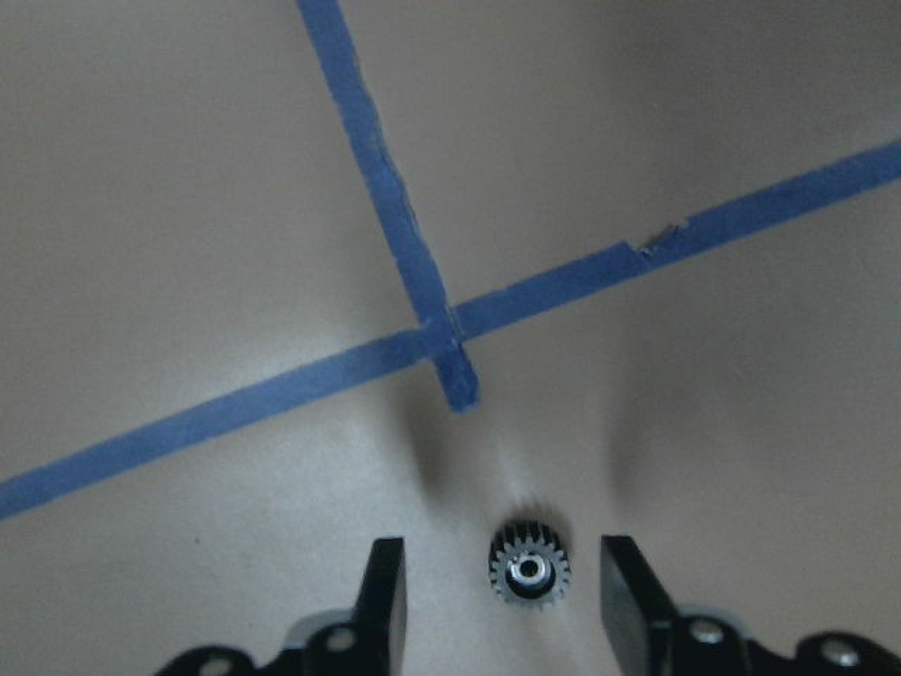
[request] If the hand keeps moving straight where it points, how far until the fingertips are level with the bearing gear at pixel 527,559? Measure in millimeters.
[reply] 18mm more.
